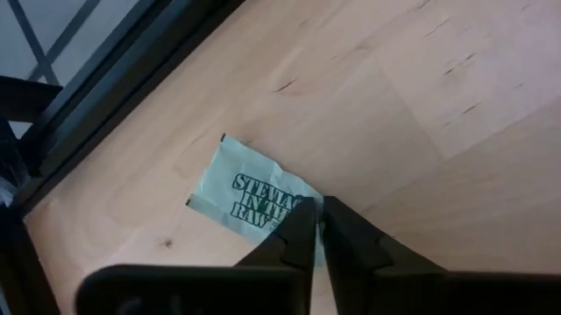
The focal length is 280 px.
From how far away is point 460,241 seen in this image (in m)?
0.086

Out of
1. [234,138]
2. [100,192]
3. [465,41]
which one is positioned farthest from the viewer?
[100,192]

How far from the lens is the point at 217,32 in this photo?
108 millimetres

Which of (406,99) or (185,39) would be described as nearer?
(406,99)

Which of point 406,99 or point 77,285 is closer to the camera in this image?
point 406,99

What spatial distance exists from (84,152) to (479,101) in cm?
16.0

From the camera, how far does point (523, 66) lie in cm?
7.8

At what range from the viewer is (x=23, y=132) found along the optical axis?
0.445ft

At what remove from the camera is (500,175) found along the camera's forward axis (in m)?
0.081

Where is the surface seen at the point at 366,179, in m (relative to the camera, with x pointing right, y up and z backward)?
(0.028, -0.006, -0.094)

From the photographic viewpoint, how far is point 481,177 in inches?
3.26

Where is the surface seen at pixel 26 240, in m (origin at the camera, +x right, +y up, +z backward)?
(-0.139, -0.043, -0.153)

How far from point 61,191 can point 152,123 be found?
0.222 ft

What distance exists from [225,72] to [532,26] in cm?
9.5

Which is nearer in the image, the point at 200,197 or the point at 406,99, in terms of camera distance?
the point at 406,99

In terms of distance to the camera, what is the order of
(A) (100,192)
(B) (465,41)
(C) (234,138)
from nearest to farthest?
(B) (465,41)
(C) (234,138)
(A) (100,192)

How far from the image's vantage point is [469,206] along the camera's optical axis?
0.084 m

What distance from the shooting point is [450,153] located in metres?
0.085

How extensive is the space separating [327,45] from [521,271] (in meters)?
0.091

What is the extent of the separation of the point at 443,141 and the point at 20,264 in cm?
21.1

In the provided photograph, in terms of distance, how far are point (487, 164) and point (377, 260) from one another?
50mm

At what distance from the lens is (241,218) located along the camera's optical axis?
4.09 inches

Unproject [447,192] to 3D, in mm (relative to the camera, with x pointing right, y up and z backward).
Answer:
(50, -10, -86)
